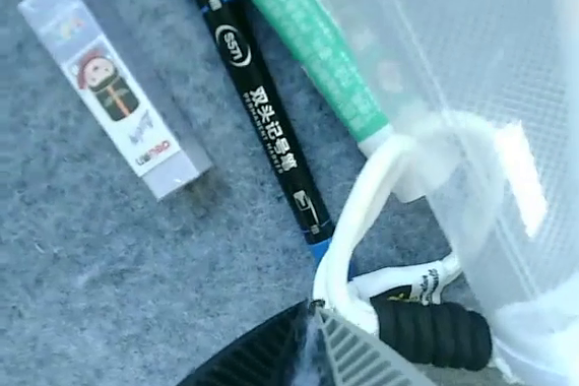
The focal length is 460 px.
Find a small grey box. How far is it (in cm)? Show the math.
Pixel: (113, 91)
Edges: (86, 106), (148, 62)
Size in pixels = √((148 - 86)² + (106 - 62)²) = 76 px
Physical size ≈ 2.1 cm
Distance = focal length × physical size / size in pixels = 460 × 2.1 / 76 = 12.7 cm
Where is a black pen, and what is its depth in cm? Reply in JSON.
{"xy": [266, 113], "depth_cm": 13.1}
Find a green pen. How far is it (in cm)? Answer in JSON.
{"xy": [325, 61], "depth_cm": 11.9}
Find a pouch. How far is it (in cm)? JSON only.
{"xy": [549, 194], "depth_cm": 13.9}
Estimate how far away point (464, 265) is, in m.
0.15
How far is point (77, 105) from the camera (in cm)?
14.1
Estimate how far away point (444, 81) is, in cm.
13.1
